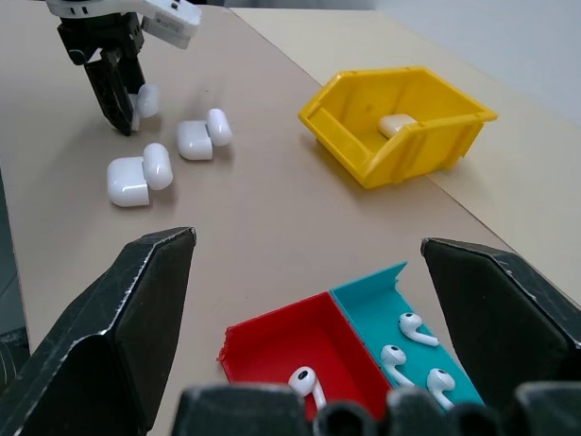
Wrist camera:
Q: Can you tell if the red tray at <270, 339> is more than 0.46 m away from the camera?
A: no
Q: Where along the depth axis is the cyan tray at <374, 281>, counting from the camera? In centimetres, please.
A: 26.9 cm
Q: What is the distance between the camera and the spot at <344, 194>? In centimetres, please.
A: 36.6 cm
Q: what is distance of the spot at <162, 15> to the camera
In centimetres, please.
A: 30.9 cm
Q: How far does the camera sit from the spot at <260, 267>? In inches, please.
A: 11.1 in
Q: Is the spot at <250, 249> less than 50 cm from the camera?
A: yes
